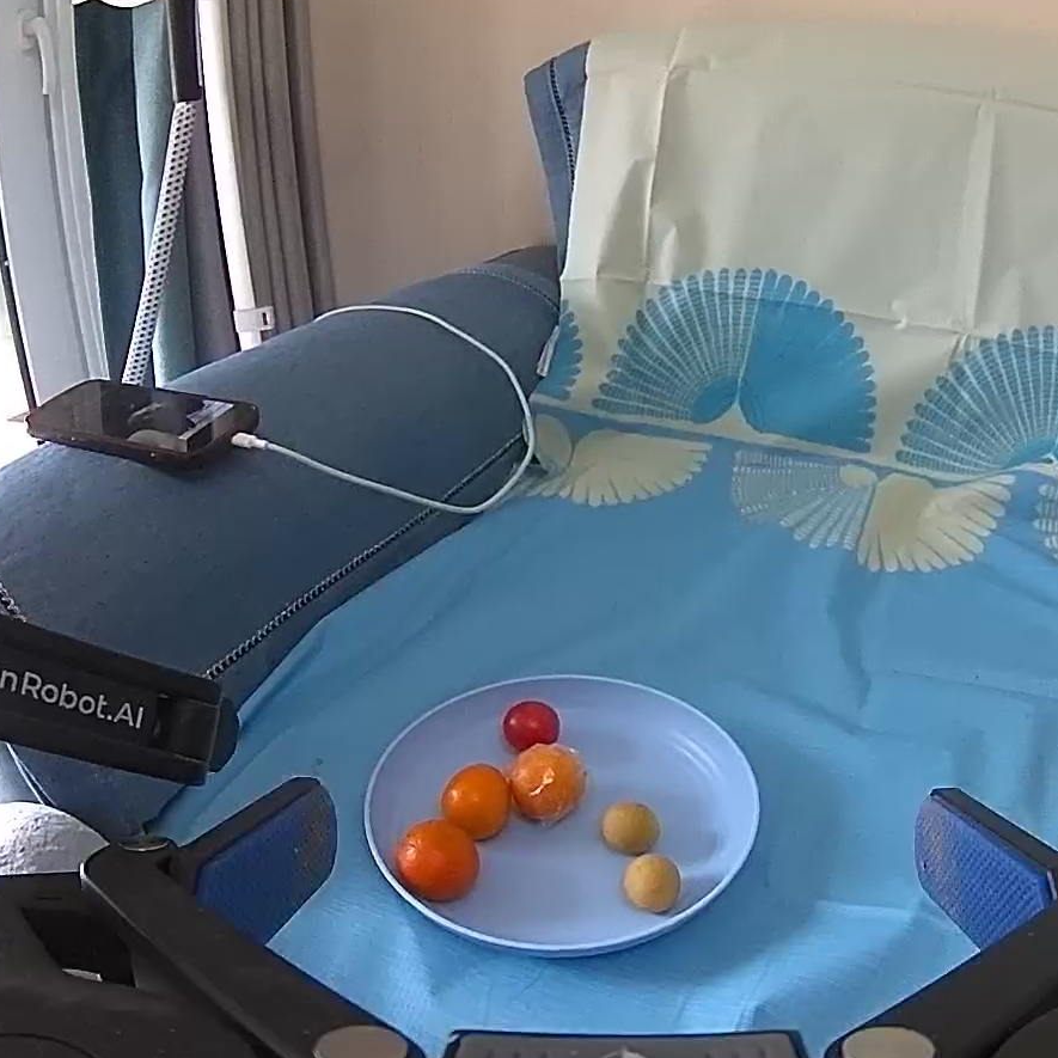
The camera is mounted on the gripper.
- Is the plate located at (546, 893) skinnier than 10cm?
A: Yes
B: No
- B
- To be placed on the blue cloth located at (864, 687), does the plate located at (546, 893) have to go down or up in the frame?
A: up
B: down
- A
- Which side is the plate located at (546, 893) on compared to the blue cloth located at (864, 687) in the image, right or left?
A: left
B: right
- A
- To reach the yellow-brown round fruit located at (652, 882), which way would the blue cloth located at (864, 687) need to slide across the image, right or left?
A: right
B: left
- B
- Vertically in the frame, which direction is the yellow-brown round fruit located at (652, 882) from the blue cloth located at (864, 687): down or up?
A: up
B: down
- B
